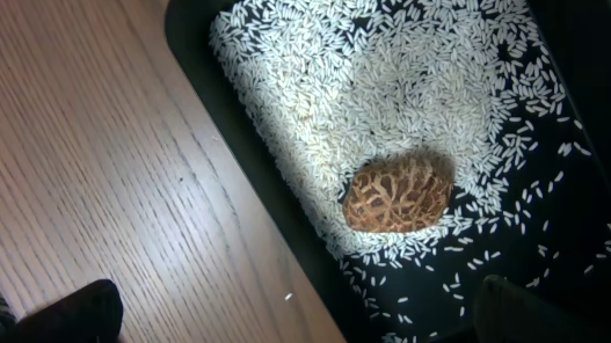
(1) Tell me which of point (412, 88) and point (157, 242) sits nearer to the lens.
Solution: point (412, 88)
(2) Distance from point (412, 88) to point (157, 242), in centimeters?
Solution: 19.0
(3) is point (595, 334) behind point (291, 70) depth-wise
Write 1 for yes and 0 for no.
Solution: 0
